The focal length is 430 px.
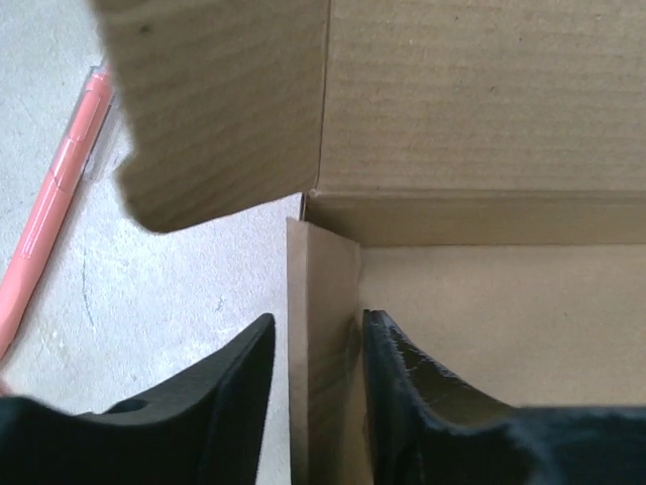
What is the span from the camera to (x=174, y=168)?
0.073 m

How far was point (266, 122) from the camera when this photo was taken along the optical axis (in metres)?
0.084

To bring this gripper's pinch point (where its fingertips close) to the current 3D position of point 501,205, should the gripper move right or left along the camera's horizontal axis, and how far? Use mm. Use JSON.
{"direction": "right", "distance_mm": 48}

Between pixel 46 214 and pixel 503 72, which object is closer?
pixel 503 72

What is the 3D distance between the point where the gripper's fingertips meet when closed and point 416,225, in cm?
4.4

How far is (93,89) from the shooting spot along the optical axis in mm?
186

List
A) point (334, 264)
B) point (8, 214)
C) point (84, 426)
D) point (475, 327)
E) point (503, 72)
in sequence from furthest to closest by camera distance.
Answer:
point (8, 214), point (475, 327), point (334, 264), point (503, 72), point (84, 426)

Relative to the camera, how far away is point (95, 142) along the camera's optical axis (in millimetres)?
191

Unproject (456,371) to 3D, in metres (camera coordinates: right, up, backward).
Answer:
(0.054, -0.052, -0.171)

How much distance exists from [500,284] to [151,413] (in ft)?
0.481

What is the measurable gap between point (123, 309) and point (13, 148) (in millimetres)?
87

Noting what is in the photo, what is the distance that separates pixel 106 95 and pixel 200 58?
0.483ft

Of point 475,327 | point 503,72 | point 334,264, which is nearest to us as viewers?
point 503,72

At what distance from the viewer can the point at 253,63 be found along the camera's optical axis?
0.075 meters

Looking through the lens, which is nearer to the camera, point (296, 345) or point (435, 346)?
point (296, 345)

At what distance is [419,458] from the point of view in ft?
0.205

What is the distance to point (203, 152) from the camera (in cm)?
7.6

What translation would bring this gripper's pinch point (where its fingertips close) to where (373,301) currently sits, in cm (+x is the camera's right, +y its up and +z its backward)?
(2.0, 0.2, -2.5)

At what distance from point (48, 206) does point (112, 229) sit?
26 millimetres

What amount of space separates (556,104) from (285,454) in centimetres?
16.2

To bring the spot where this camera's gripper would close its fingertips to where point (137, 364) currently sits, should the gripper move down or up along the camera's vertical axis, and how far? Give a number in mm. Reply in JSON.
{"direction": "down", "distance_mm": 26}

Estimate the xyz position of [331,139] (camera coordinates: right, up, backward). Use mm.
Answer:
(2, 23, -99)

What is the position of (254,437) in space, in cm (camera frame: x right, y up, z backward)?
(-1.7, -5.0, -11.1)

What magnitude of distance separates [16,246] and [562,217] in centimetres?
20.8

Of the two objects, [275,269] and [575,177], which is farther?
[275,269]

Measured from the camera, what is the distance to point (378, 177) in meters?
0.104

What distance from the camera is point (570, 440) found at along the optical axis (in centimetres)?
3.1
